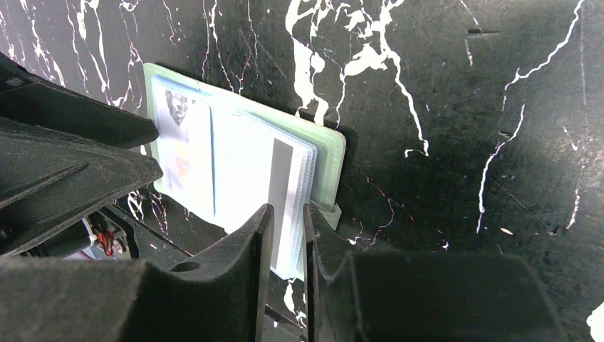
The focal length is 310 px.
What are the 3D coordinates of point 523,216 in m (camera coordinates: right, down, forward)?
(0.085, 0.016, 0.117)

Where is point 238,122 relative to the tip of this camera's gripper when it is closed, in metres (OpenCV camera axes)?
(-0.028, -0.046, 0.023)

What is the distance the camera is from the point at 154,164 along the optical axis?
0.561 feet

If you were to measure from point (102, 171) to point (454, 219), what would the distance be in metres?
0.172

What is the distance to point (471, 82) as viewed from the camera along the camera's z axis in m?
0.112

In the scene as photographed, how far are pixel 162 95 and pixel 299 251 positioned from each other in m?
0.137

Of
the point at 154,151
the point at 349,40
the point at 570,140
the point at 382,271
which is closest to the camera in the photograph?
the point at 382,271

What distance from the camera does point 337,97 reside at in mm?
144

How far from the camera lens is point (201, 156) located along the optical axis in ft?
0.667

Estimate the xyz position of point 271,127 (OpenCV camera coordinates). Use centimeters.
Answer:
(-1.6, -2.4, 16.1)

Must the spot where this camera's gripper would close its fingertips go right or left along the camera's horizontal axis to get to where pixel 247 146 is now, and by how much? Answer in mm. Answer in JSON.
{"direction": "left", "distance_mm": 23}

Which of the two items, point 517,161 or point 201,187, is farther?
point 201,187

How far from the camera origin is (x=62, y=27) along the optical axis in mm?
269

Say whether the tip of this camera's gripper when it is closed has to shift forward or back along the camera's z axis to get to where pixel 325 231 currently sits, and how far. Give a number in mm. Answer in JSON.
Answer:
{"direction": "back", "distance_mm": 46}

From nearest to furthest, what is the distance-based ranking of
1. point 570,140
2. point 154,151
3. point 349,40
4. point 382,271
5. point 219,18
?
1. point 382,271
2. point 570,140
3. point 349,40
4. point 219,18
5. point 154,151

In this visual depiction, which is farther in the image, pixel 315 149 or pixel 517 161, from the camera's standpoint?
pixel 315 149

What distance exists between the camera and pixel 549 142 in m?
0.105

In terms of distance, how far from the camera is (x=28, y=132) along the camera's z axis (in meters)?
0.136

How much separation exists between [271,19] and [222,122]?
0.064 metres

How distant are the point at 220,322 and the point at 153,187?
0.249 m

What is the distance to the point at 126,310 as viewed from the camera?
3.5cm

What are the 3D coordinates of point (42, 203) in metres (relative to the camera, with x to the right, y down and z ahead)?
(-0.128, 0.014, 0.151)

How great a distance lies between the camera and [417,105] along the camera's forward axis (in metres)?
0.125

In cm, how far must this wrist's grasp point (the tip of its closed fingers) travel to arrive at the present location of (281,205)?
2.4

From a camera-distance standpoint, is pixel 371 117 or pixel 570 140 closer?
pixel 570 140

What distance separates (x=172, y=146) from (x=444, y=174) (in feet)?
0.585

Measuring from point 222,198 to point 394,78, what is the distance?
0.134 meters
